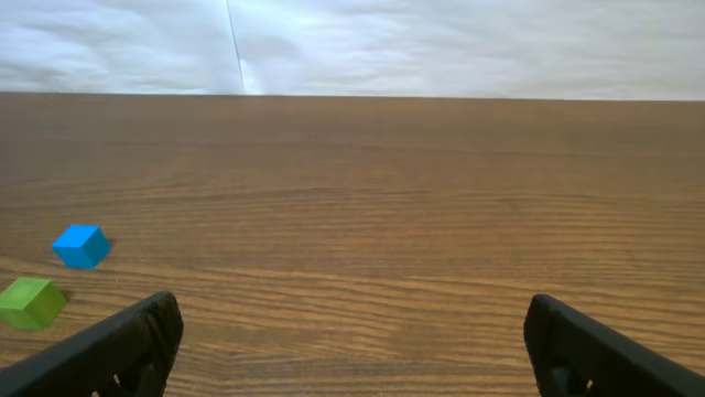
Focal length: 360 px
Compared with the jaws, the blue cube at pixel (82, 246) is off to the left.
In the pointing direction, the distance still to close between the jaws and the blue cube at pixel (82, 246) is 7 inches.
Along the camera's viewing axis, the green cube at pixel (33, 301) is 10 inches out.
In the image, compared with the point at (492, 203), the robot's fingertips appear lower.
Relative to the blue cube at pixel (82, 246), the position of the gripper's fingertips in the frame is lower.
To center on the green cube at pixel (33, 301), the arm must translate left.
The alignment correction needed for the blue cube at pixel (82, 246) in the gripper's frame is 9 inches left and 4 inches down.
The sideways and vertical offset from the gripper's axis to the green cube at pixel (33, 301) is 9 inches left and 4 inches down.
